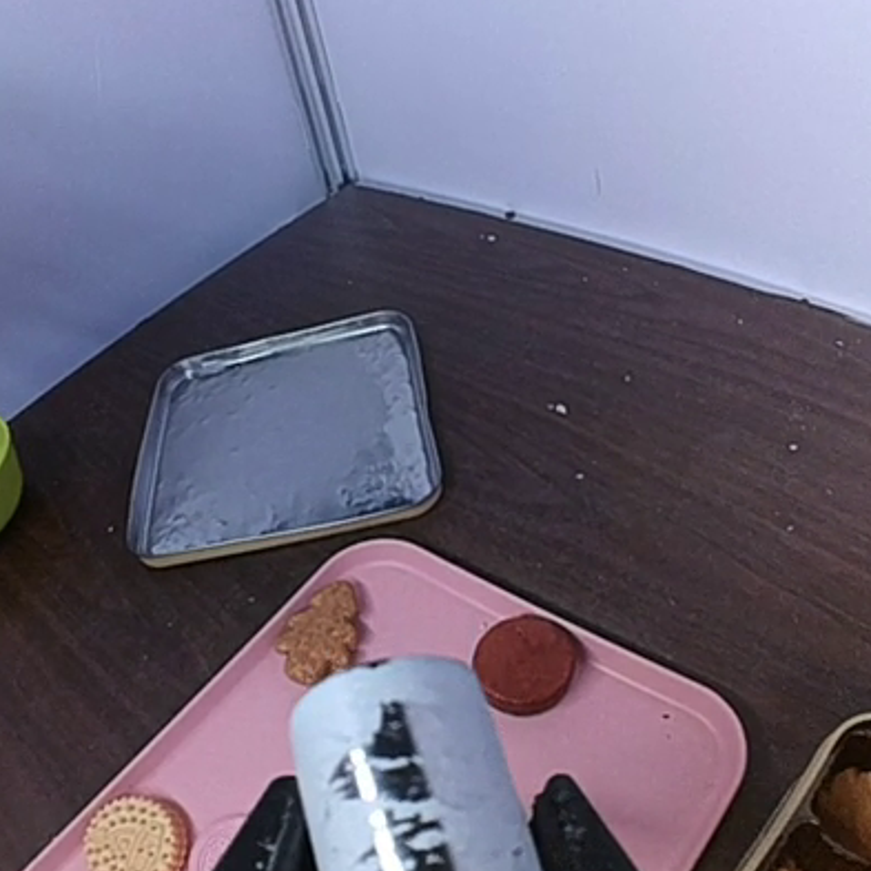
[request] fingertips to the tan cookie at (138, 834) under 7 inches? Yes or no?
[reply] no
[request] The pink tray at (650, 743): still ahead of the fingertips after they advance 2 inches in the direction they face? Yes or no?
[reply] yes
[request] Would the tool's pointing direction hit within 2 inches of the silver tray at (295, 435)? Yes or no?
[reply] no
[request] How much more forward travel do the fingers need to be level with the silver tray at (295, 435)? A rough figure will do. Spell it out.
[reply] fourteen inches
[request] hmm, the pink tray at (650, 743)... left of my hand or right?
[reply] right
